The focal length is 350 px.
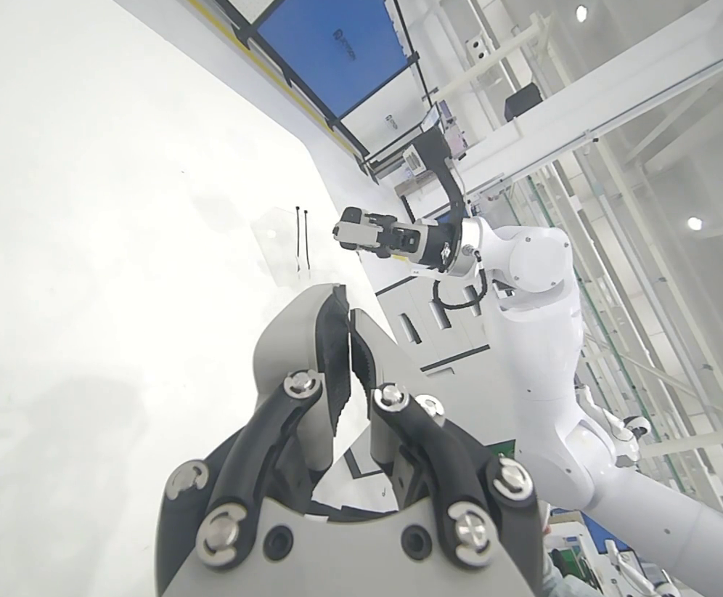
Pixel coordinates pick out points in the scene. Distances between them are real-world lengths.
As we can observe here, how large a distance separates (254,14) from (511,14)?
384.9 centimetres

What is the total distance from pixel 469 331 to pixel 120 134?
106.0cm

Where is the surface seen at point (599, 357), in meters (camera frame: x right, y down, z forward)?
(3.499, 0.873, 4.912)

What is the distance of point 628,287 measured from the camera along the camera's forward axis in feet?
15.27

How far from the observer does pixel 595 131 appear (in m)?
3.32

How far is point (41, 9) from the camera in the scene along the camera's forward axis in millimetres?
276

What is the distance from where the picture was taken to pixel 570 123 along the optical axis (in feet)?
10.97

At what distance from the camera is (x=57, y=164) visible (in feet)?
0.77

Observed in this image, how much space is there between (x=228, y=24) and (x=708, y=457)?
6.83 metres

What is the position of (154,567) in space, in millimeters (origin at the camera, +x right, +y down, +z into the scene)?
(-122, 158, 179)

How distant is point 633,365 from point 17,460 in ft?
20.37

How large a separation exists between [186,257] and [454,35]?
5414 millimetres

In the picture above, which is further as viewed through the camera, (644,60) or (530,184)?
(530,184)

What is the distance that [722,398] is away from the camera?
13.446ft

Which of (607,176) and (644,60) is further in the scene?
(607,176)

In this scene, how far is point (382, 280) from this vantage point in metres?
2.40

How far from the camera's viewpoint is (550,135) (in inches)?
135.48

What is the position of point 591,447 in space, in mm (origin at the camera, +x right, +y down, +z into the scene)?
(286, 186, 410)

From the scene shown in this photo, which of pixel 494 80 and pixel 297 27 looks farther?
pixel 494 80

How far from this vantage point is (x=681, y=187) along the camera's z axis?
12.884ft

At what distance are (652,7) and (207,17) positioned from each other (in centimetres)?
412.3

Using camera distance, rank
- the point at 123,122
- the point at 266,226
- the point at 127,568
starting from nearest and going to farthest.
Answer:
the point at 127,568 → the point at 123,122 → the point at 266,226

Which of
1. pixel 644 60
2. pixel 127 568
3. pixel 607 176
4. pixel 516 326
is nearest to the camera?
pixel 127 568
